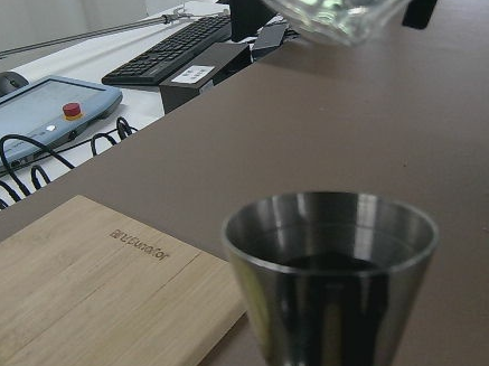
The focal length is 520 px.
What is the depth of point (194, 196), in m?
0.553
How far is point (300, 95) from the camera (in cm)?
75.6
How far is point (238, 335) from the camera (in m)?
0.391
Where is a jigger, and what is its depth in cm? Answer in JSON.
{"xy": [328, 293], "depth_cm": 10.2}
